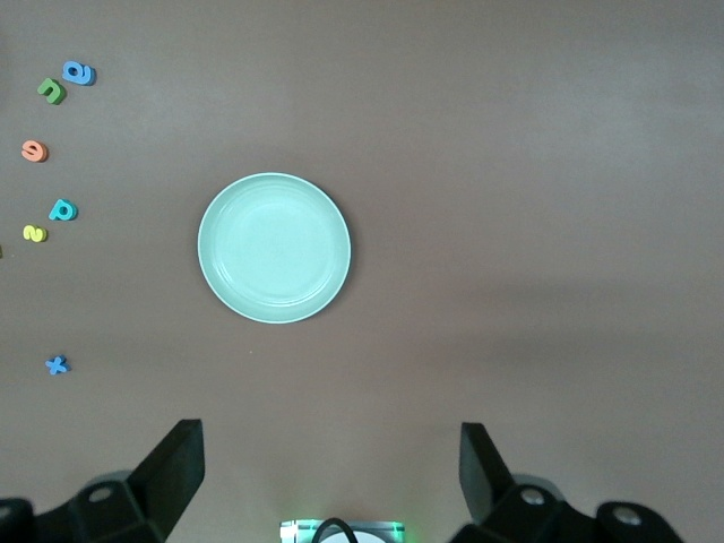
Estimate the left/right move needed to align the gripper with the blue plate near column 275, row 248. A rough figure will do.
left 11 cm

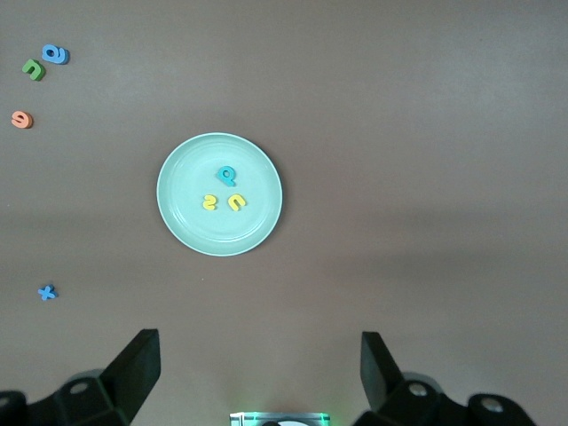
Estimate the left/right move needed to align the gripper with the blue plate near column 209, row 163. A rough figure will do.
left 11 cm

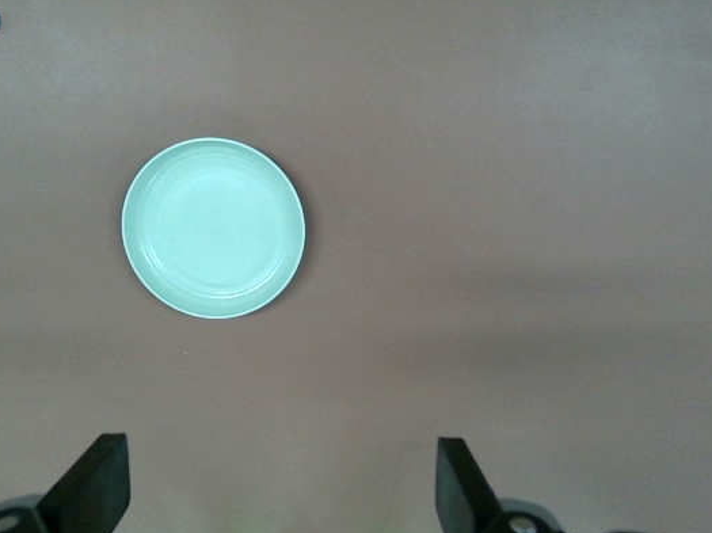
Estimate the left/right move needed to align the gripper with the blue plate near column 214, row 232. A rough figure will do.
left 11 cm

